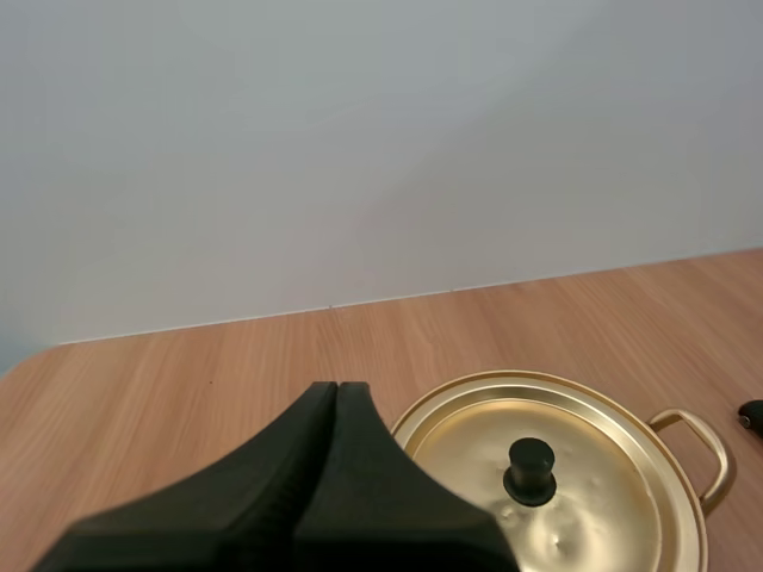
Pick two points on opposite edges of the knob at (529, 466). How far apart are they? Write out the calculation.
True size ≈ 3.4 cm
Opposite edges: (529, 437), (529, 505)
Apparent size = 505 - 437 = 68 px
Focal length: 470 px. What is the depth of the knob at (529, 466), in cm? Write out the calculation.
Distance from the camera = focal length * true size / apparent size = 470 * 3.4 / 68 = 23.5 cm
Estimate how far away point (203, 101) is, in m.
0.382
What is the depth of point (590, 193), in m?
0.481
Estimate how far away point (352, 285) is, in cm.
51.1
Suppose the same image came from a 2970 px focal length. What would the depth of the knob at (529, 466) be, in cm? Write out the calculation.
Distance from the camera = focal length * true size / apparent size = 2970 * 3.4 / 68 = 148.5 cm
